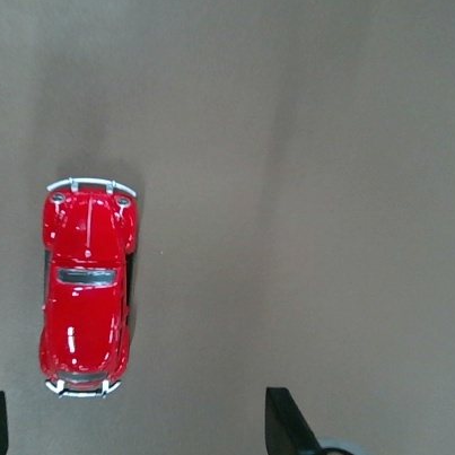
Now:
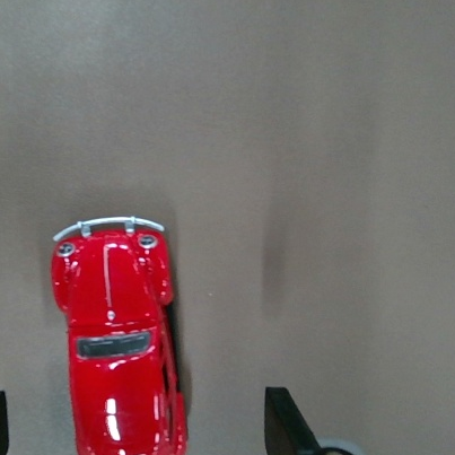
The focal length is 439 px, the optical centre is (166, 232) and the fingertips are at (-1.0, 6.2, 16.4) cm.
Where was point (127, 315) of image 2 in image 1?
[100, 256]
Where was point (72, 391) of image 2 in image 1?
[47, 308]
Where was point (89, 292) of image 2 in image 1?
[73, 234]
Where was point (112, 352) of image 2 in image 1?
[84, 281]
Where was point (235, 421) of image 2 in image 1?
[165, 355]
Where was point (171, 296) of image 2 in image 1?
[133, 248]
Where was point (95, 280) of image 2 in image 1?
[79, 226]
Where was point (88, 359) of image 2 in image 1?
[65, 284]
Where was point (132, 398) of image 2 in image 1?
[93, 319]
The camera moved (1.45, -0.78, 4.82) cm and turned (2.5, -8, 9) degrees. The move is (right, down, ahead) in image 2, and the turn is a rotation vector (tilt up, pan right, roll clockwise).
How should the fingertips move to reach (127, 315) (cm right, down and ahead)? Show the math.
Match in image 1: (100, 256)
Lens distortion: small
With the camera's turn undone = (100, 256) rotated by (-2.5, 8, -9) degrees = (167, 280)
Disparity in x = 167 - 127 = 40 px
Pixels from centre = 167 - 166 = 1 px
Depth = (focal length · move right - pixels from centre · move ahead) / disparity = (439 · 1.45 - 1 · 4.82) / 40 = (636.55 - 4.82) / 40 = 631.73 / 40 = 15.8 cm
Right of the camera = (x - centre x) · depth / focal length = (127 - 166) · 15.8 / 439 = -1.4 cm
Down from the camera = (y - centre y) · depth / focal length = (315 - 232) · 15.8 / 439 = 3.0 cm
From the fingertips = (right, down, depth) - fingertips = (-1.4, 3.0, 15.8) - (-1.0, 6.2, 16.4) = (-0.4, -3.2, -0.6) cm
Would the fingertips close on that exact spot? no
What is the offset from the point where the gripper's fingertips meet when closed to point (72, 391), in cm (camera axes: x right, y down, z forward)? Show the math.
Match in image 1: (47, 308)
Lens distortion: small
With the camera's turn undone = (47, 308) rotated by (-2.5, 8, -9) degrees = (124, 338)
Disparity in y = 338 - 391 = -53 px
Pixels from centre = 338 - 232 = 106 px
Depth = (focal length · move down - pixels from centre · move ahead) / disparity = (439 · (-0.78) - 106 · 4.82) / (-53) = (-342.42 - 510.92) / (-53) = -853.34 / (-53) = 16.1 cm
Right of the camera = (x - centre x) · depth / focal length = (72 - 166) · 16.1 / 439 = -3.4 cm
Down from the camera = (y - centre y) · depth / focal length = (391 - 232) · 16.1 / 439 = 5.8 cm
From the fingertips = (right, down, depth) - fingertips = (-3.4, 5.8, 16.1) - (-1.0, 6.2, 16.4) = (-2.4, -0.4, -0.3) cm
Would the fingertips close on that exact spot? maybe
